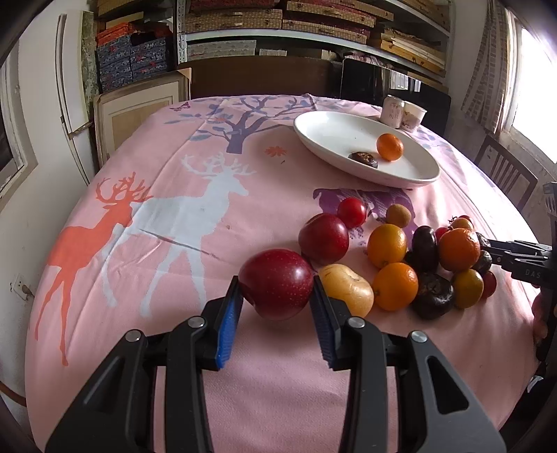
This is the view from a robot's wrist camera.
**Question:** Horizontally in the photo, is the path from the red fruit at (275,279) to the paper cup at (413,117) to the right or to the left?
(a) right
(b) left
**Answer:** (a) right

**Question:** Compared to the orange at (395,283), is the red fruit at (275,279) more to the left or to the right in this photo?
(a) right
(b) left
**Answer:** (b) left

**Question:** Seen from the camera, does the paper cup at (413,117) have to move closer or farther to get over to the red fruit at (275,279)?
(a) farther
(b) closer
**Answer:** (b) closer

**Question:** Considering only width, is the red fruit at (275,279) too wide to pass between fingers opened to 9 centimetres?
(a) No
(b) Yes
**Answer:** (a) No

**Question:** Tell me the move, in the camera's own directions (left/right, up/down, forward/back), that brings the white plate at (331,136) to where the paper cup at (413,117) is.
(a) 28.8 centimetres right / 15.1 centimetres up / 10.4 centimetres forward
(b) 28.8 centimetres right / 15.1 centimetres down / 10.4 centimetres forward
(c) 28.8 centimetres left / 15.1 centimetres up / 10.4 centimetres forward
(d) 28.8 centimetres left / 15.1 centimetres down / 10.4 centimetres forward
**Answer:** (a) 28.8 centimetres right / 15.1 centimetres up / 10.4 centimetres forward

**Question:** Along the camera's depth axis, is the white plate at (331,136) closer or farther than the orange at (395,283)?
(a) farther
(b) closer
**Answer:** (a) farther

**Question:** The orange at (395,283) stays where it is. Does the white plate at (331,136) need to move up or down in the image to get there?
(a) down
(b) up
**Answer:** (a) down

